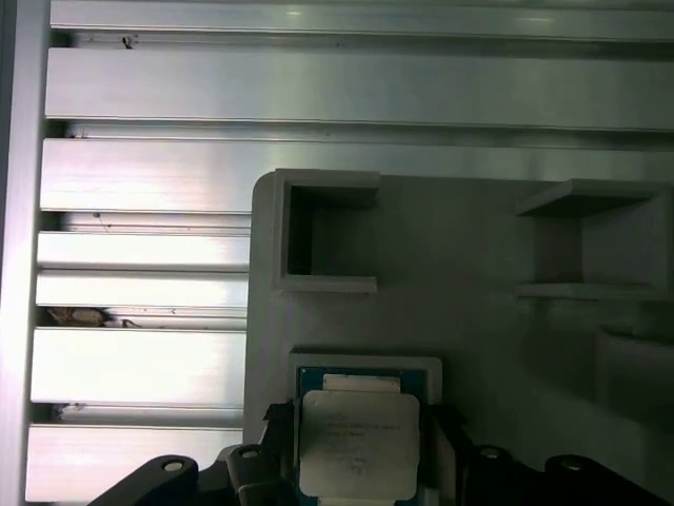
Q: Give me the depth of the cpu at (x=358, y=444).
A: About 14 cm.
Q: Which one is closer to the lens, the spot at (x=439, y=323) or the spot at (x=333, y=286), in this image?
A: The spot at (x=333, y=286).
Q: How far away does the spot at (x=312, y=470) sit from the point where this was shot?
A: About 14 cm.
Q: What's the distance to the ribbed metal table at (x=147, y=94) from the camera position?
A: About 18 cm.
Q: What's the depth to the spot at (x=595, y=305)?
A: About 17 cm.
Q: Depth of the spot at (x=142, y=23) from the viewer?
A: About 18 cm.
